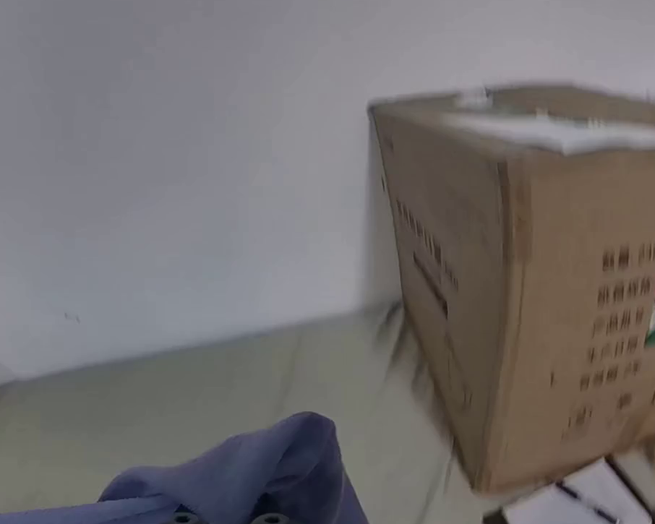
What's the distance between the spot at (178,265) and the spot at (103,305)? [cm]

I get 27.0cm.

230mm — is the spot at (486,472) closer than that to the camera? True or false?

false

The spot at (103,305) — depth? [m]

Approximately 1.027m.

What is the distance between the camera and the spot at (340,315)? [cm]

108.9cm or so.

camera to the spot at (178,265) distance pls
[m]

1.005m.

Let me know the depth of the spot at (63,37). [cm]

About 73.5cm.

